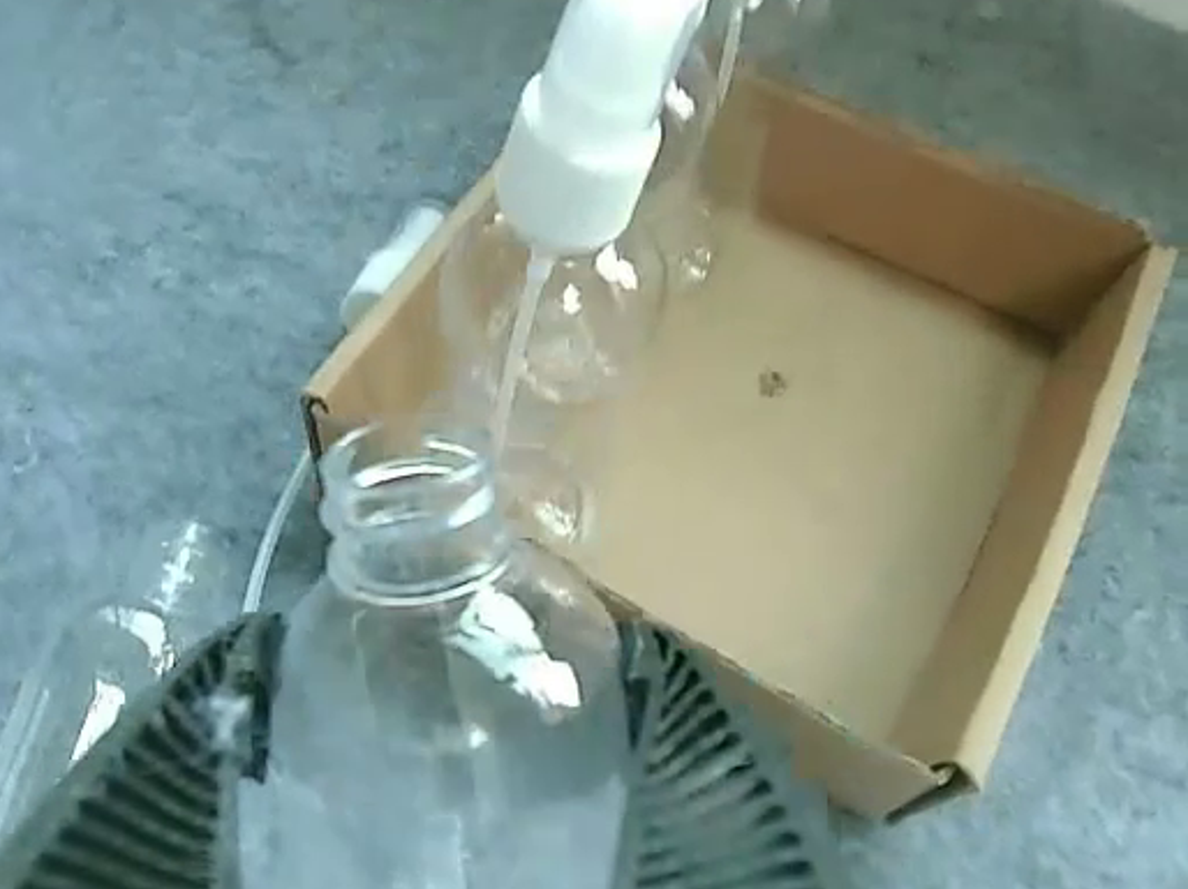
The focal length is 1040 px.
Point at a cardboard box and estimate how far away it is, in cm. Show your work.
Pixel: (844, 467)
Opposite edges: (638, 374), (1073, 549)
Apparent span = √((1073 − 638)² + (549 − 374)²) = 469 px
True span ≈ 11.0 cm
Depth = focal length × true span / apparent span = 1040 × 11.0 / 469 = 24.4 cm
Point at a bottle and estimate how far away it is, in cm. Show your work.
Pixel: (435, 809)
Opposite edges: (271, 710), (622, 710)
Apparent span = 622 − 271 = 351 px
True span ≈ 3.8 cm
Depth = focal length × true span / apparent span = 1040 × 3.8 / 351 = 11.3 cm
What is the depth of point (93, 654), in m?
0.24
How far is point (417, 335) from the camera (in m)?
0.25
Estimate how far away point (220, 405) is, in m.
0.27
